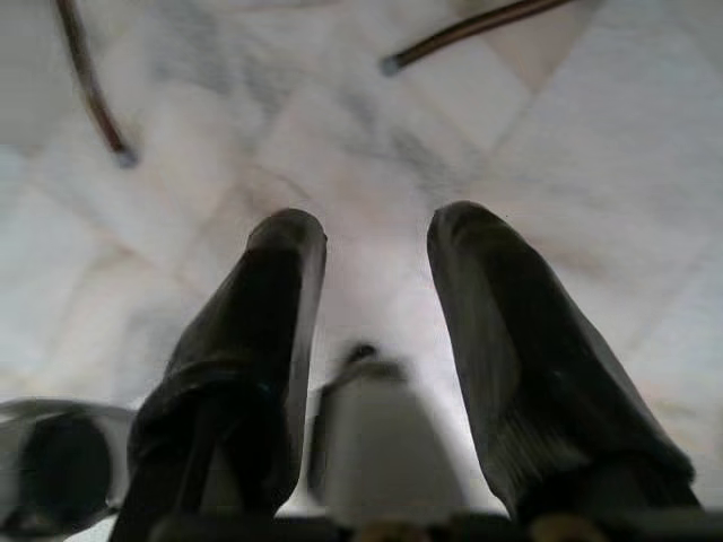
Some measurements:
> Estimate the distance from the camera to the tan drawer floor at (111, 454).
I can't spot any tan drawer floor.
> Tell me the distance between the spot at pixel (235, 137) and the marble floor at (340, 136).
about 6.1 in
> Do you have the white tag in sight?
no
